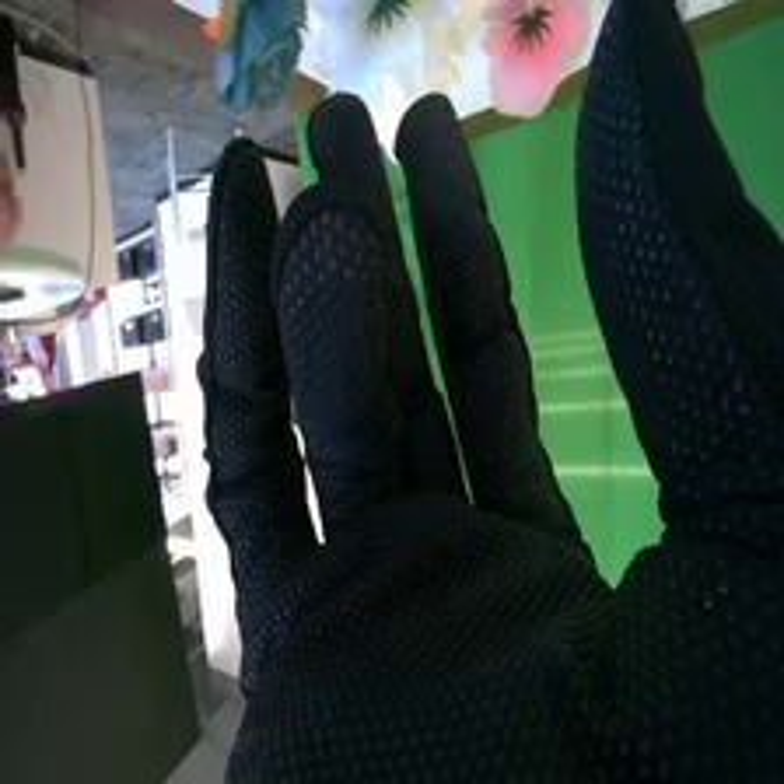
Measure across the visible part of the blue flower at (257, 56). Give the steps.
Actual size ≈ 2.7 cm
Opposite edges: (218, 56), (299, 56)
Size in pixels = 299 − 218 = 81 px
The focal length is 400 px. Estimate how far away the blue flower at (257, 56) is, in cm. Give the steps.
Depth = focal length × actual size ÷ size in pixels = 400 × 2.7 ÷ 81 = 13.3 cm
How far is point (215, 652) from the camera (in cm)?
374.9
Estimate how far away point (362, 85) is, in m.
0.17
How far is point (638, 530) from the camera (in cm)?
69.4
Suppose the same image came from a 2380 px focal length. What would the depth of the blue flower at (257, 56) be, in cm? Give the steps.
Depth = focal length × actual size ÷ size in pixels = 2380 × 2.7 ÷ 81 = 79.3 cm
